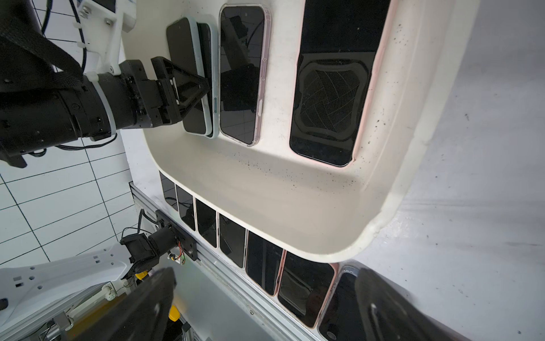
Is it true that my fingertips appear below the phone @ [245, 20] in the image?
yes
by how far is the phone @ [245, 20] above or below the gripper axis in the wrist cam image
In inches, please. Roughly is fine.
up by 5
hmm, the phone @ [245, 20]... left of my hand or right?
left
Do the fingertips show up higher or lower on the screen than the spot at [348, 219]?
lower
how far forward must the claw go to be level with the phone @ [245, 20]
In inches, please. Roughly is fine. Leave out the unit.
8
